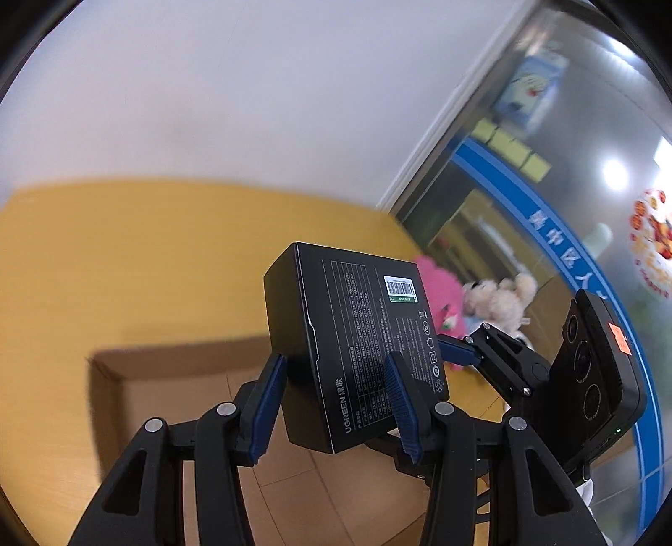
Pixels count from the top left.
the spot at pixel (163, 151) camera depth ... 42.9 centimeters
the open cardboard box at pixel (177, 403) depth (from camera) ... 27.1 centimeters
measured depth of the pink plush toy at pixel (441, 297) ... 57.5 centimeters
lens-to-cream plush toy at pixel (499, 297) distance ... 56.9 centimeters
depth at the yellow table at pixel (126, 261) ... 35.0 centimeters
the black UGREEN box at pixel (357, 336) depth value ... 11.6 centimeters
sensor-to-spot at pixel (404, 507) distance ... 29.7 centimeters
